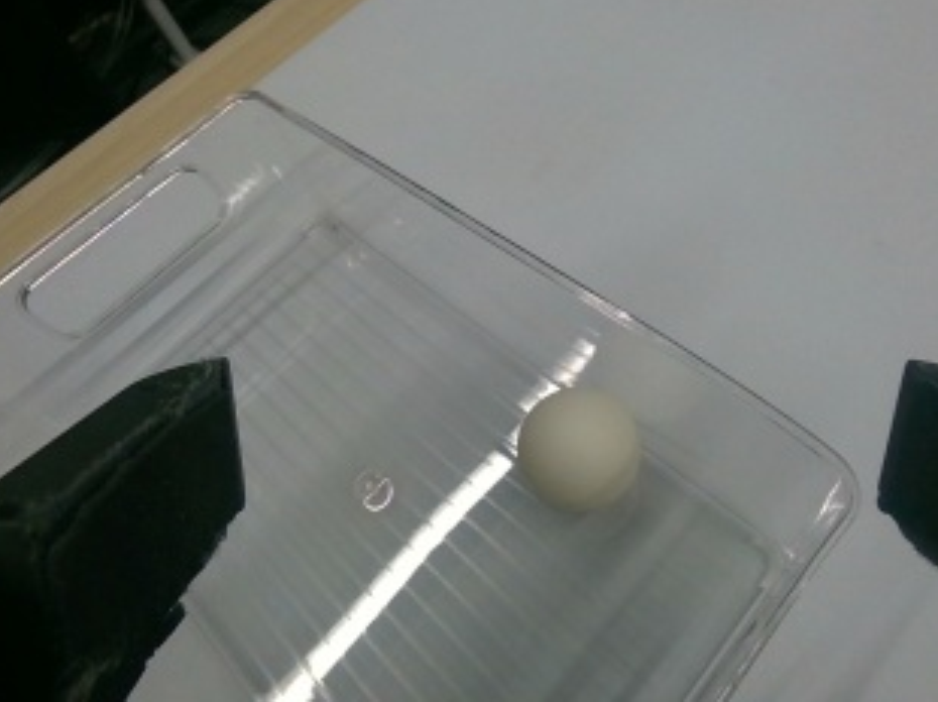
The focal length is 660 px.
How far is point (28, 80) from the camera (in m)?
1.175
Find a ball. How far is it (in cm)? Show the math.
Location: (579, 449)
Opposite edges: (538, 493), (626, 405)
Apparent size = sqrt((626 - 538)^2 + (493 - 405)^2) = 124 px
Physical size ≈ 4.3 cm
Distance from the camera = focal length * physical size / apparent size = 660 * 4.3 / 124 = 22.9 cm
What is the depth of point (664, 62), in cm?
34.4
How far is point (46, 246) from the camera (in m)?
0.362
